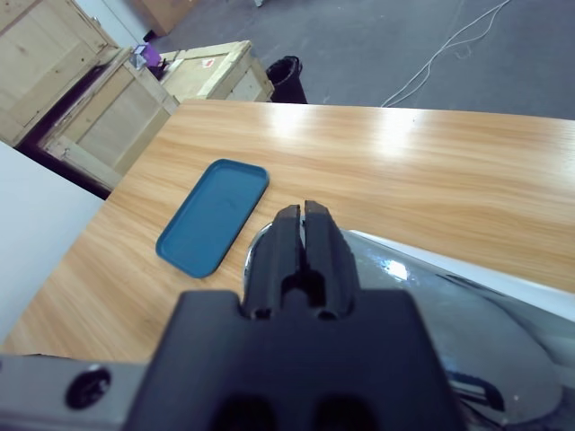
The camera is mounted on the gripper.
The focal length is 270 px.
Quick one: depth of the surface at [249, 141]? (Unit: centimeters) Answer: 56.9 centimeters
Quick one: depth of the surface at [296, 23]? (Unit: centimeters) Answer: 229.0 centimeters
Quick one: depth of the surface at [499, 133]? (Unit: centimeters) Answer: 36.9 centimeters
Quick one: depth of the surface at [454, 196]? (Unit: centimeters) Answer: 35.5 centimeters
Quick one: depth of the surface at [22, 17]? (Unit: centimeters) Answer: 57.7 centimeters
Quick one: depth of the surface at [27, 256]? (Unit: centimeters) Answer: 62.5 centimeters
